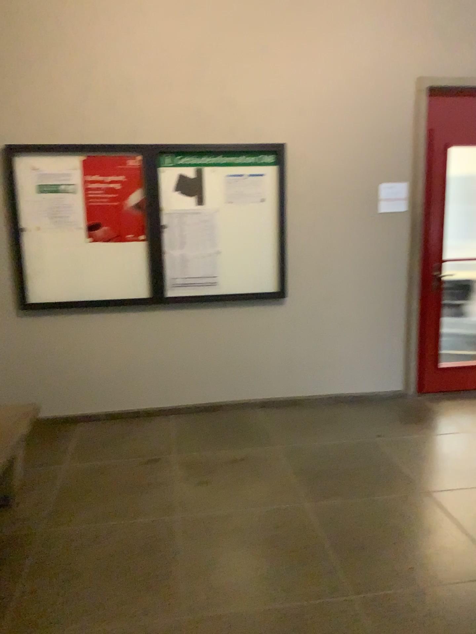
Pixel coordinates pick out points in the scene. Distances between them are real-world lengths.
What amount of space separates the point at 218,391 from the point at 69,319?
4.07 feet

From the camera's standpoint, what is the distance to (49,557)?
235 cm

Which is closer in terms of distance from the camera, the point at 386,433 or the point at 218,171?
the point at 386,433

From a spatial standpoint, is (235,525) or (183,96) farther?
(183,96)

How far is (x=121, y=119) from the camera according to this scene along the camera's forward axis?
364cm

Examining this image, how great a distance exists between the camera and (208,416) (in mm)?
3965

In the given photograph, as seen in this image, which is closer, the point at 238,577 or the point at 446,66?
the point at 238,577

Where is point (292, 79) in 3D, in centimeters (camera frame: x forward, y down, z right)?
(373, -164, 40)

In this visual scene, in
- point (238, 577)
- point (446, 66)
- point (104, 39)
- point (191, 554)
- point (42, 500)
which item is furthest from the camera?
point (446, 66)

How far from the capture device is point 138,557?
92.0 inches

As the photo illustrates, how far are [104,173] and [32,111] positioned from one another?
2.00 ft

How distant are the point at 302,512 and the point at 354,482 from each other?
426 millimetres

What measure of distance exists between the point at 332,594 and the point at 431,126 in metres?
3.33

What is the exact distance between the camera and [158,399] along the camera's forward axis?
402 centimetres

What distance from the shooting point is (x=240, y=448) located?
11.2ft

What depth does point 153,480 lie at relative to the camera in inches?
118

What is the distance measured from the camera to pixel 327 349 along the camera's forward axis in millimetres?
4137

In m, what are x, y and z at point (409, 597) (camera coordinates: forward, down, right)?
(2.06, 1.12, 0.67)

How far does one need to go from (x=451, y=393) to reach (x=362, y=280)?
122 cm

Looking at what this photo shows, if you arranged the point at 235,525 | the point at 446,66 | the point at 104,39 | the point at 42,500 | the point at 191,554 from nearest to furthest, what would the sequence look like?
the point at 191,554 < the point at 235,525 < the point at 42,500 < the point at 104,39 < the point at 446,66

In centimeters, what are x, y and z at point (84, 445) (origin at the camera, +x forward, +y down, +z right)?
(348, 90, -101)

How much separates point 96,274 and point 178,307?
2.09ft

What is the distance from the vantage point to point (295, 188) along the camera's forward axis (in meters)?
3.88
